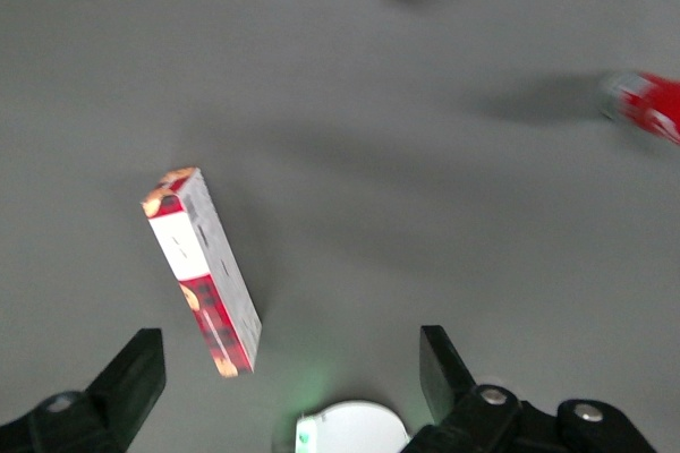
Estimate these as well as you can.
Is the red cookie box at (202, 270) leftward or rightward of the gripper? Pretty sure it's left.
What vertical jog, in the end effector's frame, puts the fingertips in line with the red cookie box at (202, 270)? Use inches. Move 3.4 in down.
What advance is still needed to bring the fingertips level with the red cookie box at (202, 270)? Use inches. I'd say 11.8 in.
